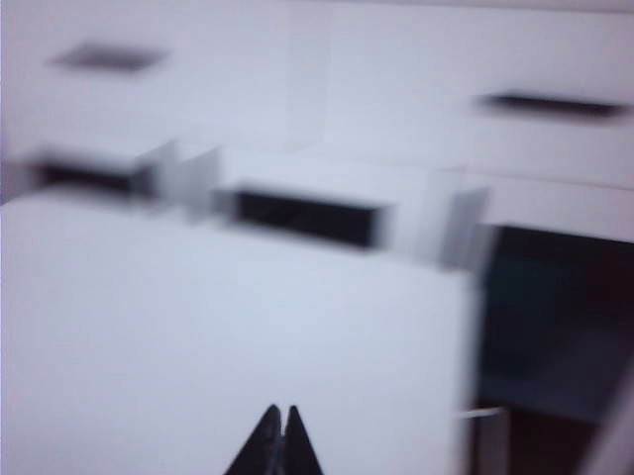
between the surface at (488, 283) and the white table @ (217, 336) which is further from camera Farther: the surface at (488, 283)
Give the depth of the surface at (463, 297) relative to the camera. 54.5 cm, roughly.
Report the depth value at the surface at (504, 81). 52.0 cm from the camera.
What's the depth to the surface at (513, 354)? It's 71.8 cm away.
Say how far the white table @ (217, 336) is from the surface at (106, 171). I get 45.4 cm.
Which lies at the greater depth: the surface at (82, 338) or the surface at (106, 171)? Looks like the surface at (106, 171).
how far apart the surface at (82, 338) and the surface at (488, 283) Close to 53.1 cm.
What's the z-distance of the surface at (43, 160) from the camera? 81.1 cm from the camera.
